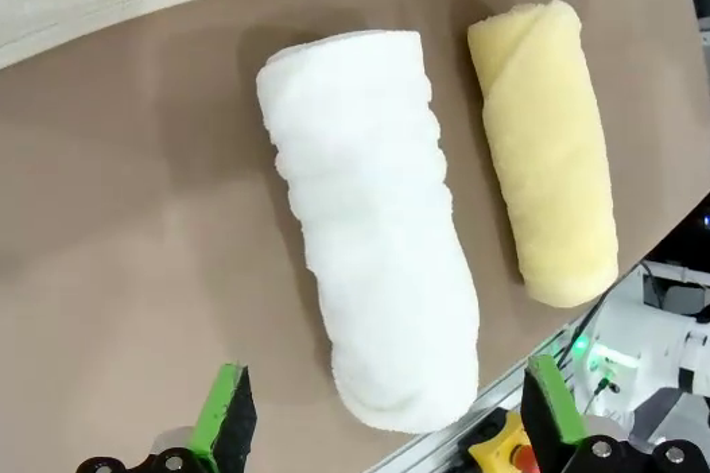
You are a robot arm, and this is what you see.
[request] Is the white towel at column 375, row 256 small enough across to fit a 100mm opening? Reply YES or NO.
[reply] YES
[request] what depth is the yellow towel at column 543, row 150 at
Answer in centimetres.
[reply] From the viewpoint of this photo, the yellow towel at column 543, row 150 is 30.0cm away.
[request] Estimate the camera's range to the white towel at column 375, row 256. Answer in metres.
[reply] The white towel at column 375, row 256 is at a depth of 0.226m.
